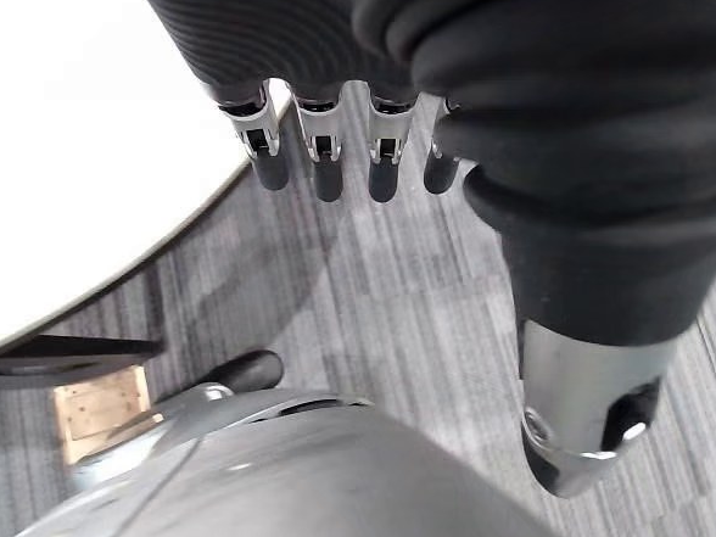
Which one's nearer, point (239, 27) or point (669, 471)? Point (239, 27).
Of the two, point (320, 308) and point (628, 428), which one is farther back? Point (320, 308).
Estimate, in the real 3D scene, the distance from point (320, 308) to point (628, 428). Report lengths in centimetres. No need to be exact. 55cm.
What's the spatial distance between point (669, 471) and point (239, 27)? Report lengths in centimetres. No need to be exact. 97cm.
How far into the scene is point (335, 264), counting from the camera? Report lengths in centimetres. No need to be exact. 63cm.
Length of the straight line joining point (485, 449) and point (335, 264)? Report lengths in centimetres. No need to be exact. 41cm.
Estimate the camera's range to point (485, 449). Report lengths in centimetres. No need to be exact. 61cm.
